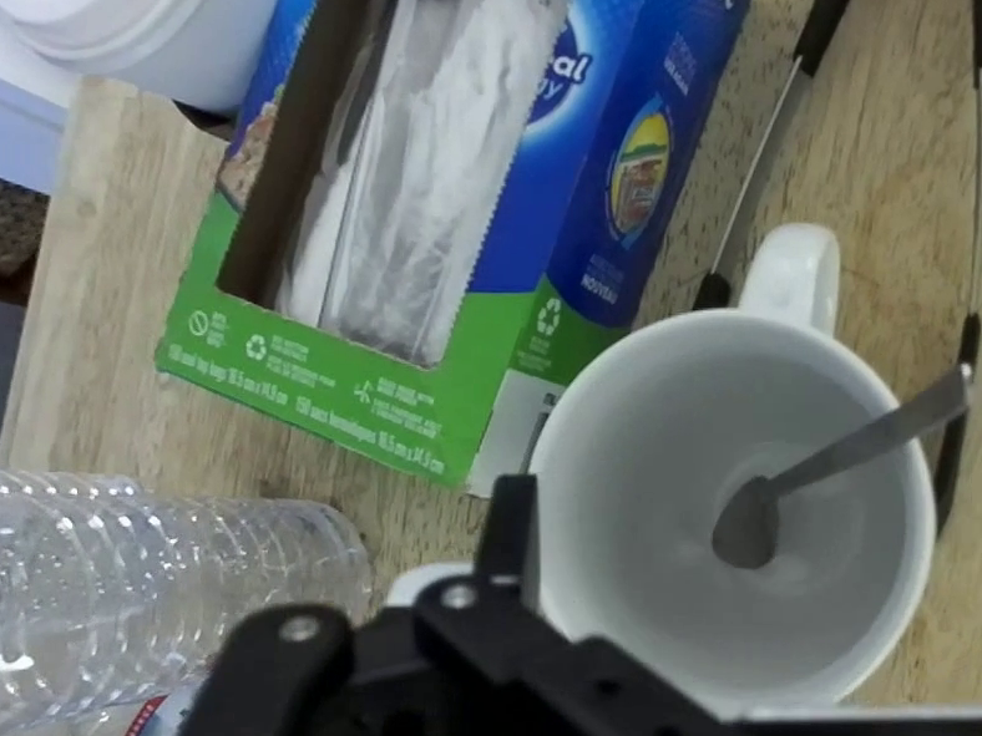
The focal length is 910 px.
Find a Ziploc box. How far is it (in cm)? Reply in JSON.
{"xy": [446, 420], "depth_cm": 27.2}
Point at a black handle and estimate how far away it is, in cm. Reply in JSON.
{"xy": [828, 15], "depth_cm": 31.8}
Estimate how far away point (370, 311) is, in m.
0.304
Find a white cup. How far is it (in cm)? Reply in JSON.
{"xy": [728, 389], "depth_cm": 22.5}
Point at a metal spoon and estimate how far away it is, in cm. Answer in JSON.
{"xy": [750, 516], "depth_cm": 26.1}
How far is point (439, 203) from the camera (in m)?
0.298
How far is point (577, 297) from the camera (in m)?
0.291
